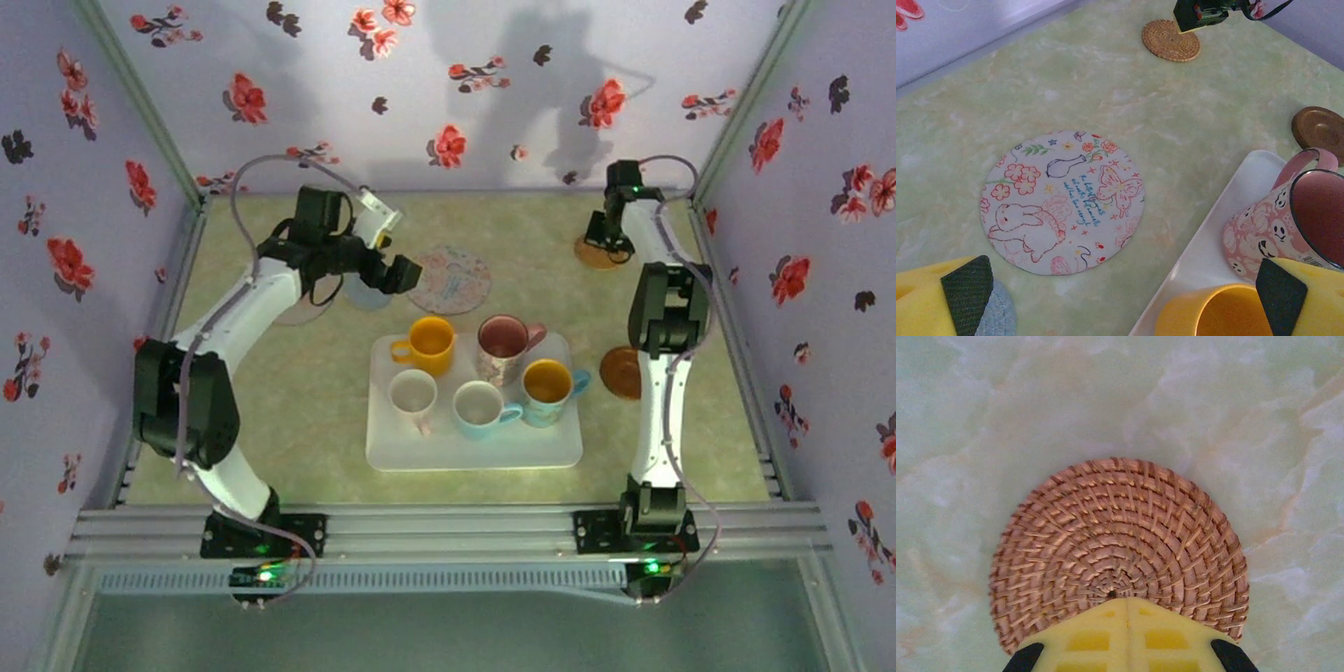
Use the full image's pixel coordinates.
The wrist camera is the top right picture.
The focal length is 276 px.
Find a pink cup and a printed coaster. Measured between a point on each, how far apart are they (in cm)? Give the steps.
Pink cup: at (1267, 234), depth ≈ 23.8 cm
Printed coaster: at (1062, 200), depth ≈ 31.1 cm
Difference in the image plane ≈ 19.4 cm
Depth difference = 31.1 − 23.8 = 7.3 cm
Straight-line distance = √(difference in the image plane² + depth difference²) = √(19.4² + 7.3²) = 20.7 cm
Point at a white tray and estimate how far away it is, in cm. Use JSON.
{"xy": [1204, 245], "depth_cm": 31.0}
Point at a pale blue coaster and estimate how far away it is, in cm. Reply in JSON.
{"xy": [998, 315], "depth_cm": 24.6}
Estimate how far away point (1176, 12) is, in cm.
42.5
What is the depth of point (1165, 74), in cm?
44.2
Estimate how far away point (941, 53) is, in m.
0.382
